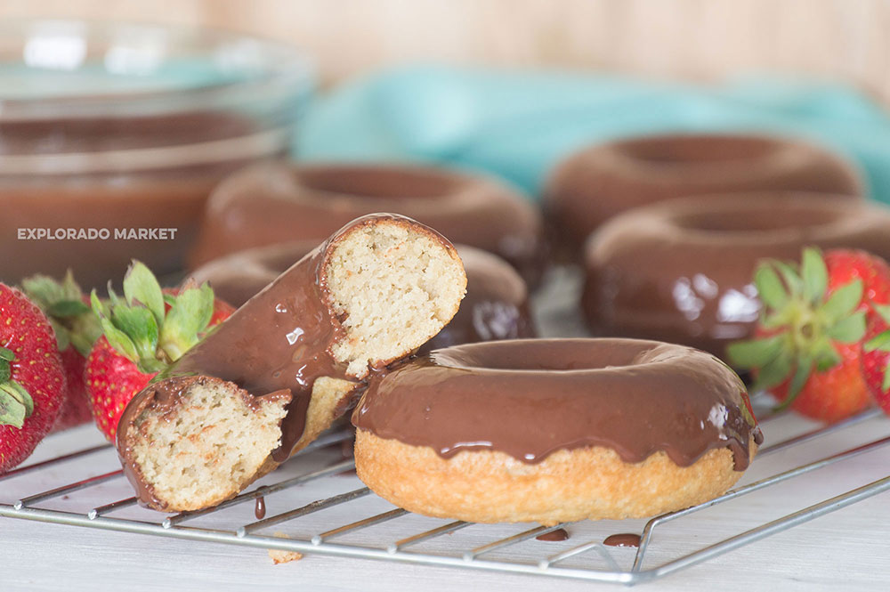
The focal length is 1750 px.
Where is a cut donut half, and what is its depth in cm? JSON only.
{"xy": [288, 409], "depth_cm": 34.0}
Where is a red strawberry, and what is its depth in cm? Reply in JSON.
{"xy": [143, 337], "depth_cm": 35.2}
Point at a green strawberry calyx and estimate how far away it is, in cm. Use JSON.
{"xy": [798, 324], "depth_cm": 40.6}
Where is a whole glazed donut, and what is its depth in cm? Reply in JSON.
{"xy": [555, 432], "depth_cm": 32.3}
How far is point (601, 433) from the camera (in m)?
0.32
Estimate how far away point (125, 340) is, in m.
0.35
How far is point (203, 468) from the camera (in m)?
0.34
